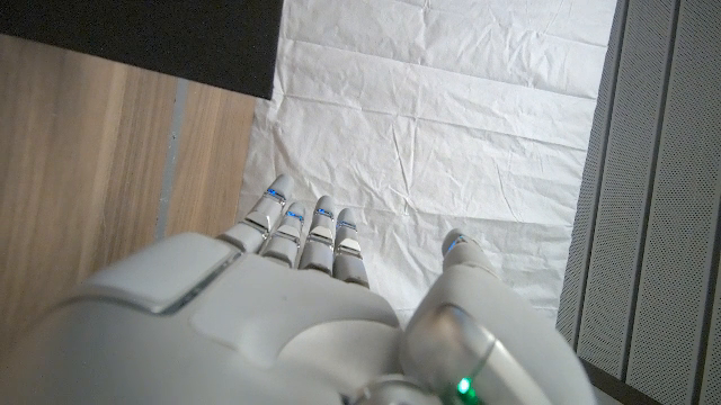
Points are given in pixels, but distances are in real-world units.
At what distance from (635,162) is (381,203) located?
4.595 ft

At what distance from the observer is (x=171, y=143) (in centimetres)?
25.6

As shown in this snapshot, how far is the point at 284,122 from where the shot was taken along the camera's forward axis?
526mm

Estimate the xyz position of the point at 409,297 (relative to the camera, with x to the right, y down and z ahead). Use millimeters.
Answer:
(124, 191, 577)

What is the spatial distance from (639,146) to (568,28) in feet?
3.163

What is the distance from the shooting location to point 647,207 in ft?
3.599

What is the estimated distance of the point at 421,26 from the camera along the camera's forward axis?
1.869 ft

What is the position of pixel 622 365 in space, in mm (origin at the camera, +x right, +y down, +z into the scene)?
(1155, 628, 1082)

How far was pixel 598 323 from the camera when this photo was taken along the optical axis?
119.0 centimetres

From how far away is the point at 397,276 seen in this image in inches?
22.51

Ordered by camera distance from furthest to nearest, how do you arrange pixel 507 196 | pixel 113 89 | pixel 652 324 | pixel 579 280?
1. pixel 579 280
2. pixel 652 324
3. pixel 507 196
4. pixel 113 89

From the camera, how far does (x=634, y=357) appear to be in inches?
41.28

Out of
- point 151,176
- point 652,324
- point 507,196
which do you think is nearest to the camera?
point 151,176

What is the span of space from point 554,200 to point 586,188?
1000 millimetres

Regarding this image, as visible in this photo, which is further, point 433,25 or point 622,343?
point 622,343

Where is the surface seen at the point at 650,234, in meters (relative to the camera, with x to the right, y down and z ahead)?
(1.265, 0.104, 1.071)

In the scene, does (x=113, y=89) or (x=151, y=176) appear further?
(x=151, y=176)

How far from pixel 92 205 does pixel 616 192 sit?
5.871 feet

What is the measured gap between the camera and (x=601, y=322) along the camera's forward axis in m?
1.183

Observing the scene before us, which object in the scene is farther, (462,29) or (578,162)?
(578,162)

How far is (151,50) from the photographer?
0.107 metres

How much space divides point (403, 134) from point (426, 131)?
0.055 m

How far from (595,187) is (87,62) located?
1.824m
